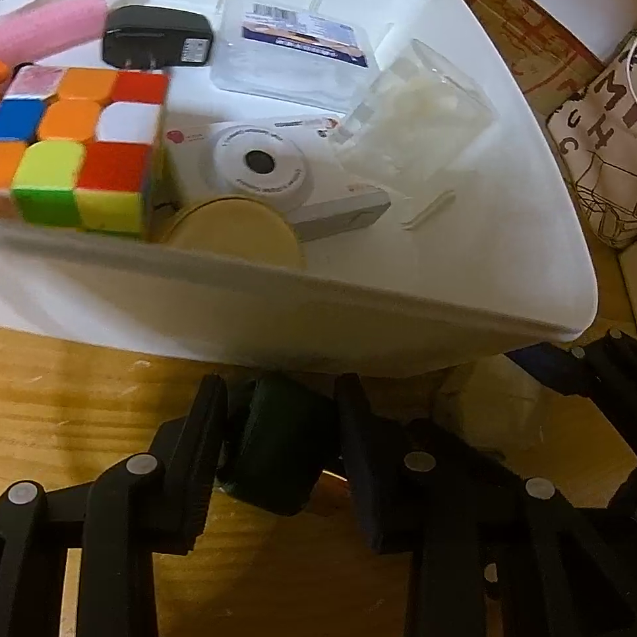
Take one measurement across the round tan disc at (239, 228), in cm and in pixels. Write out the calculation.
Real span ≈ 3.9 cm
Edges: (179, 215), (298, 241)
Apparent span = √((298 - 179)² + (241 - 215)²) = 122 px
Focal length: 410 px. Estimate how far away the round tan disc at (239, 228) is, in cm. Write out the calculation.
Depth = focal length × real span / apparent span = 410 × 3.9 / 122 = 13.1 cm
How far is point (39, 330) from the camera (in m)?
0.116
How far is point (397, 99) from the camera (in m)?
0.150
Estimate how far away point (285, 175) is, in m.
0.154
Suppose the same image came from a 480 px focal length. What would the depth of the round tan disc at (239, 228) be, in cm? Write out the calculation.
Depth = focal length × real span / apparent span = 480 × 3.9 / 122 = 15.3 cm
